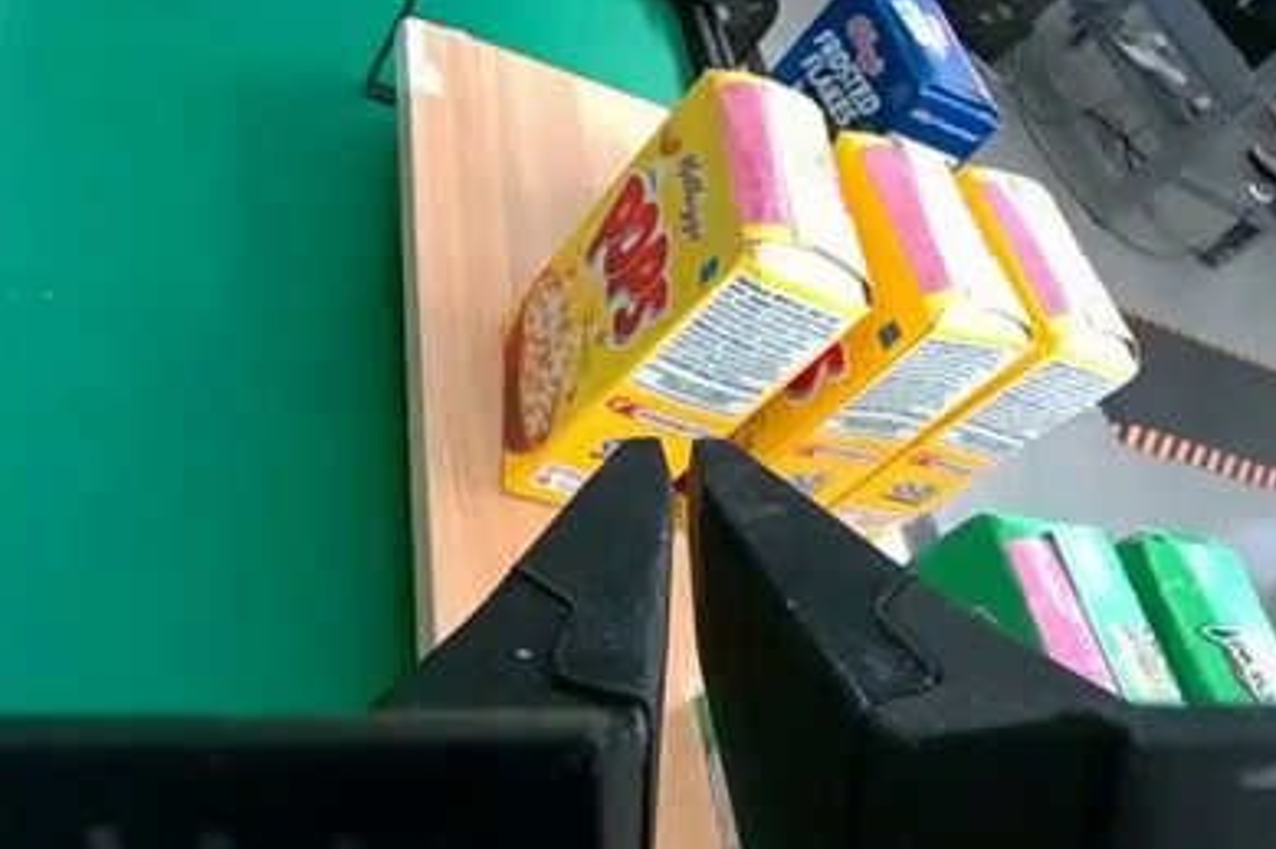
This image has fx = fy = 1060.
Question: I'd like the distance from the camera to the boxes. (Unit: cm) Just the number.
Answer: 26.6

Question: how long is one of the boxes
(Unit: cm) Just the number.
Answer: 13.9

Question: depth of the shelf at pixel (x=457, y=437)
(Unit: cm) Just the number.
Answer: 33.0

